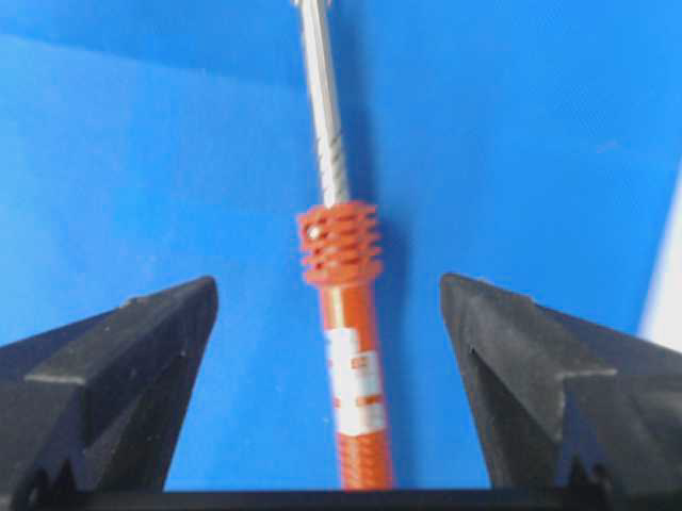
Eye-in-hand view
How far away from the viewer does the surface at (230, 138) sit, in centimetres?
Roughly 21.7 cm.
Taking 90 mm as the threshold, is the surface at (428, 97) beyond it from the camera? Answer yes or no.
Yes.
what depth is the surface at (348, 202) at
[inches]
Roughly 7.8 in.
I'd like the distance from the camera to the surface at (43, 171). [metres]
Roughly 0.224 m.
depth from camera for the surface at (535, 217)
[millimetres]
Roughly 209 mm.
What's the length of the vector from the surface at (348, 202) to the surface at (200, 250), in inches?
Roughly 2.1 in.
